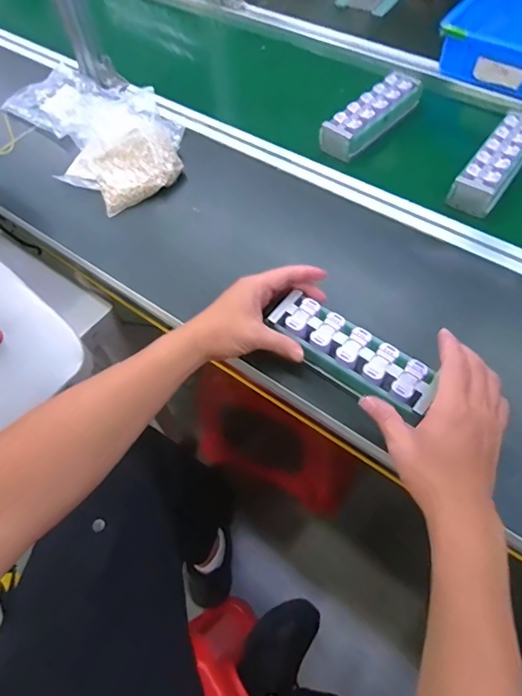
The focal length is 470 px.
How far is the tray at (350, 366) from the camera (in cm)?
49.8
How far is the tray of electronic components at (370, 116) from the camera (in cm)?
73.6
